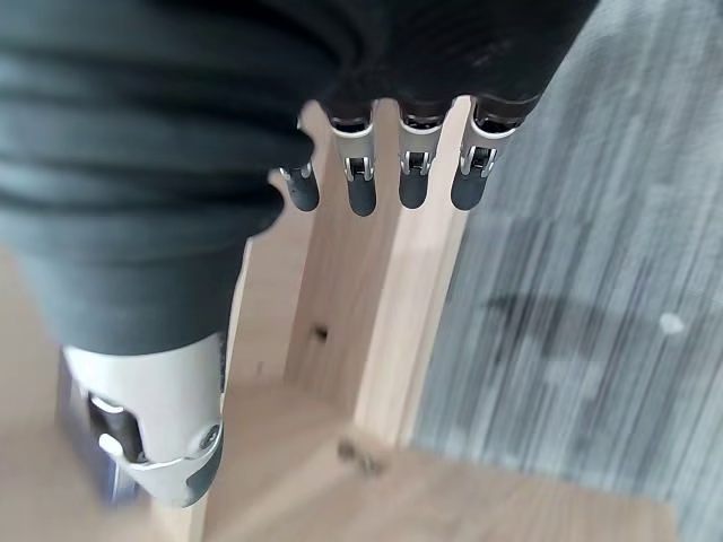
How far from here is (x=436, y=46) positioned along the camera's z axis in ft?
0.211

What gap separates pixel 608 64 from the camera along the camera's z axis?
554 millimetres

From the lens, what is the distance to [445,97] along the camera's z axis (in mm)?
80

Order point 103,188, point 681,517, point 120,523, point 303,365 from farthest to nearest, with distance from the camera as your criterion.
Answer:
1. point 303,365
2. point 681,517
3. point 120,523
4. point 103,188

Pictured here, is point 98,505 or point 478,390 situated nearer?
point 98,505

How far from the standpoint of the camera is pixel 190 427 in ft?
0.255

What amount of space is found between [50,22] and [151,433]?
0.224 ft

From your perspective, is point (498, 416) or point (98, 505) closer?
point (98, 505)

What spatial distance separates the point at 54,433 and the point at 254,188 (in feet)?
2.002

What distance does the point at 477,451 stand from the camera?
64.6 centimetres

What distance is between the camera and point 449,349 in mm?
686

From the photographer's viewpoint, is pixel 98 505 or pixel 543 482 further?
pixel 543 482

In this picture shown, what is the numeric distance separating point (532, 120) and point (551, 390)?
457mm

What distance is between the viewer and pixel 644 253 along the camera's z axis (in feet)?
1.703

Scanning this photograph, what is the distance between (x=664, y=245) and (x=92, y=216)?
67.1 centimetres

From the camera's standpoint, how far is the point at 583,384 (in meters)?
0.557

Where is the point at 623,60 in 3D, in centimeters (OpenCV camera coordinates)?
(42.8, -34.8, 54.3)

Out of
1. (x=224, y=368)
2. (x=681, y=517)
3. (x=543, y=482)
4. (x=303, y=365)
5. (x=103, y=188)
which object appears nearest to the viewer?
(x=103, y=188)

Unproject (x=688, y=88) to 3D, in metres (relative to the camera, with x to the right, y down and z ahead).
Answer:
(0.487, -0.281, 0.495)

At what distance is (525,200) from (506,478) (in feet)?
1.571

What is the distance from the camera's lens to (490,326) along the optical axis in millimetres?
644

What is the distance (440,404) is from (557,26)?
27.57 inches

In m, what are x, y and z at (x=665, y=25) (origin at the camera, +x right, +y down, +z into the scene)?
(0.473, -0.385, 0.511)
